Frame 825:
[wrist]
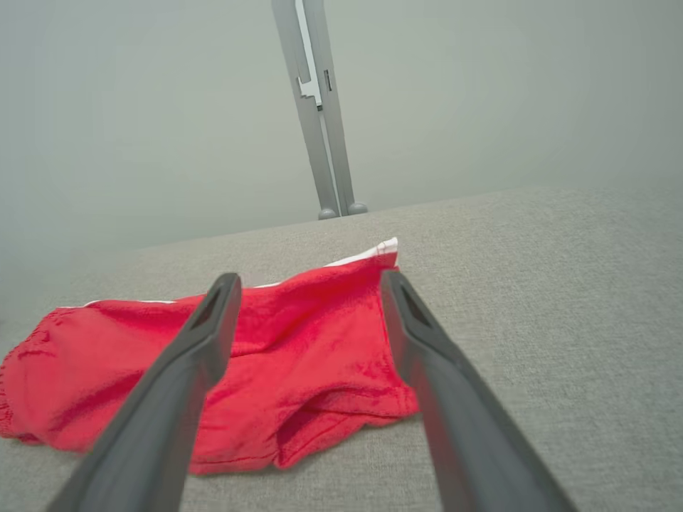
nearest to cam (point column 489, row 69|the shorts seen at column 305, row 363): The shorts seen at column 305, row 363
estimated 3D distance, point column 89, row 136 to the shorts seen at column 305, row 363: 74.7 cm
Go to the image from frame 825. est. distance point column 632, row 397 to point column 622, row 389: 0.6 cm
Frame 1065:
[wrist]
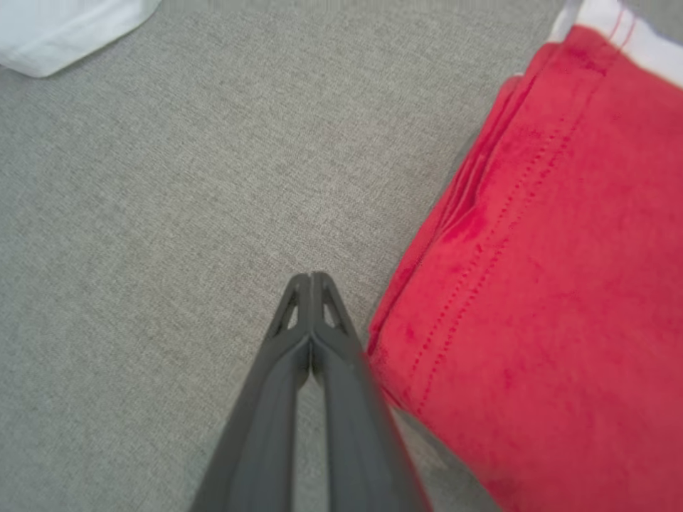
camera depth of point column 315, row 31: 18.3 cm
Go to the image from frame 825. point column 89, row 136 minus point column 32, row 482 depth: 46.5 cm
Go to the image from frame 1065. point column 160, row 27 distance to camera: 18.4 cm
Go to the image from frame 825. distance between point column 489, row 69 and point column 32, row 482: 78.1 cm
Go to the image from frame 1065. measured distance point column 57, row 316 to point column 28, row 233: 4.8 cm
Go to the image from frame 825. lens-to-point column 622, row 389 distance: 21.3 cm
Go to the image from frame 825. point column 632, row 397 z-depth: 20.8 cm
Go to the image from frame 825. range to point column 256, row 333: 25.3 cm
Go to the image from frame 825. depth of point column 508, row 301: 27.8 cm
